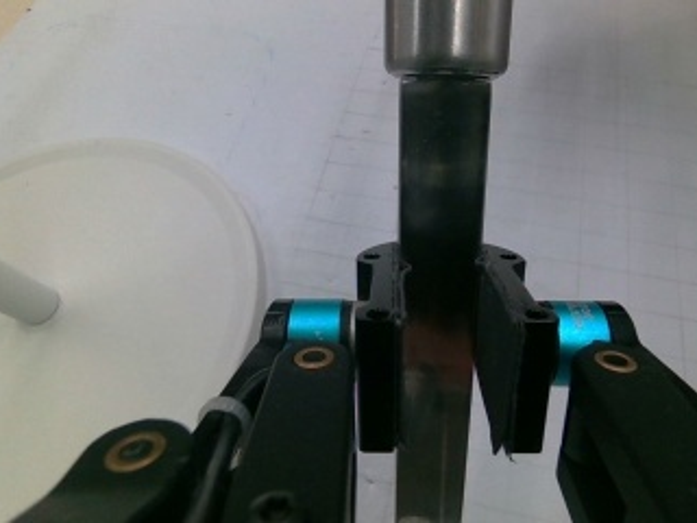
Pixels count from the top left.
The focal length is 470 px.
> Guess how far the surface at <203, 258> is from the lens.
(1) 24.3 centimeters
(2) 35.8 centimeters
(1)
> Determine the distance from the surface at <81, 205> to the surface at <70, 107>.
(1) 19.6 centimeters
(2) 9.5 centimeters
(2)
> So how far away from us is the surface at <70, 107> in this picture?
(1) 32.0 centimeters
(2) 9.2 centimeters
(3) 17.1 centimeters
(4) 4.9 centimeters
(1)
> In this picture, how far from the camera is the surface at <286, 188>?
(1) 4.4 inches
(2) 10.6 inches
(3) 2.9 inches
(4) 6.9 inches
(2)
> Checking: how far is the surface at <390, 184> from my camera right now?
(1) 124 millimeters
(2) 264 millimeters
(2)
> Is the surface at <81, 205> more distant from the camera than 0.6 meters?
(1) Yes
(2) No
(2)
